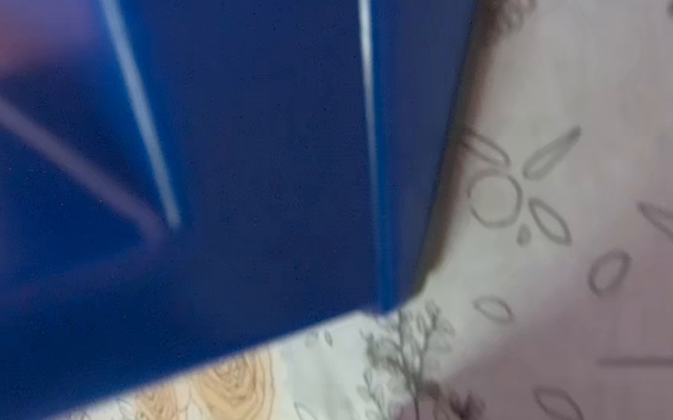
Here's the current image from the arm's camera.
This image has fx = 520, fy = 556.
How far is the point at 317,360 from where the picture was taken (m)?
The point at 317,360 lies at roughly 0.112 m from the camera.
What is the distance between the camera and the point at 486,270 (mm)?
From where the picture was taken, the point at 486,270 is about 81 mm away.
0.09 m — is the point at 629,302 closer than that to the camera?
yes
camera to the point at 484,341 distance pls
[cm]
Looking through the camera, the point at 484,341 is about 8.4 cm away.
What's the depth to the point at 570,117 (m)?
From where the picture was taken, the point at 570,117 is about 0.066 m away.
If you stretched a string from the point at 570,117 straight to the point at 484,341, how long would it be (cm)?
A string stretched from the point at 570,117 to the point at 484,341 would measure 3.7 cm.
